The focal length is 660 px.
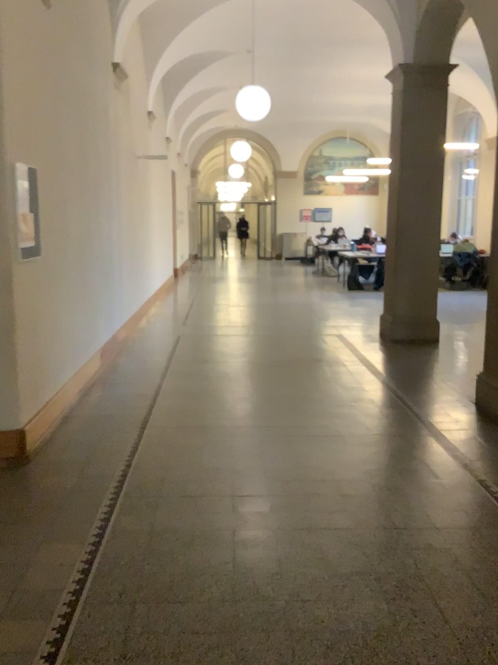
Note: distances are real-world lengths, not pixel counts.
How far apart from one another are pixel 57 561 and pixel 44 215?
2.42m

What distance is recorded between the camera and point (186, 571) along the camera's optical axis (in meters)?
2.87

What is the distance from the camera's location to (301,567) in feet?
9.52

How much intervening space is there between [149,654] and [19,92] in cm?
314

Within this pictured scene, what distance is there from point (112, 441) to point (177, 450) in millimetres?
491

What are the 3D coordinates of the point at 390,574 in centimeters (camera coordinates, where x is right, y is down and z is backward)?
(60, 103, -286)

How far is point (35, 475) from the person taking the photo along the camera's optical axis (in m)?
3.88

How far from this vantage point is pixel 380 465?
4.06m

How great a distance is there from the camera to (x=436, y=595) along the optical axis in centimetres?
270

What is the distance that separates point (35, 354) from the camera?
4.27 m

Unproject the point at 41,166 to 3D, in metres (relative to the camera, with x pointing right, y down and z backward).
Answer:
(-1.38, -1.10, -4.36)

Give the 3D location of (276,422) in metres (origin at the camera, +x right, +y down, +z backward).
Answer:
(0.20, 0.65, -4.84)

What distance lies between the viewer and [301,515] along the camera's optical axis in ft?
11.2

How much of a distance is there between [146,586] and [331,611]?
758mm

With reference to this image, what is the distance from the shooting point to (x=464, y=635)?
8.06ft

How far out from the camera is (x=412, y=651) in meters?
2.37
